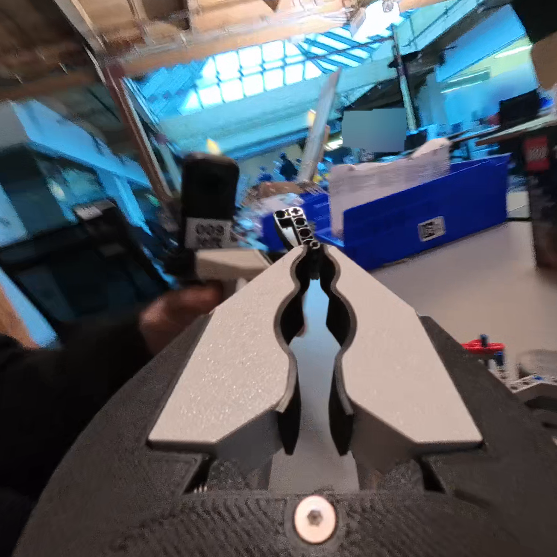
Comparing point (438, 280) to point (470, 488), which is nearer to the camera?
point (470, 488)

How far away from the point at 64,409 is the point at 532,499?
0.360 m

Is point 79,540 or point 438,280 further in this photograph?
point 438,280

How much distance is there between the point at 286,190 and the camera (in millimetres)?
1792

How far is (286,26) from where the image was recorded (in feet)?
16.459

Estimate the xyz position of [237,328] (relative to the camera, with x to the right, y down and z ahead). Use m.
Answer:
(-0.010, 0.013, 0.091)

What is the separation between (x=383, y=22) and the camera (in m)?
4.775

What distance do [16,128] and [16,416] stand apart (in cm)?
587.0

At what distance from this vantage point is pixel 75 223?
3.765 ft

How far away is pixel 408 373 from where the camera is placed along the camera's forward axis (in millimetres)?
74

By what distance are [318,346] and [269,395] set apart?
0.284 metres

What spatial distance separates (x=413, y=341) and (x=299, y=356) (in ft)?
0.878

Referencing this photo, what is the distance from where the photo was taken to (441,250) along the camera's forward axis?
0.497 metres

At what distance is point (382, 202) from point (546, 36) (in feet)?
6.023

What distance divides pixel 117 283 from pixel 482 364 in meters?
1.346

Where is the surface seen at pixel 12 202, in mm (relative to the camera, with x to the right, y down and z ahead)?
(-3491, -1010, 5068)

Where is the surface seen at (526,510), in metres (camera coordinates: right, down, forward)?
(0.039, 0.037, 0.050)

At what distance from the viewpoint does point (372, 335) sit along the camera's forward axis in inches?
3.35

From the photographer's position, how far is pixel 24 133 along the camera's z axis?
488.9 centimetres

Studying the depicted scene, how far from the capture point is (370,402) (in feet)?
0.226
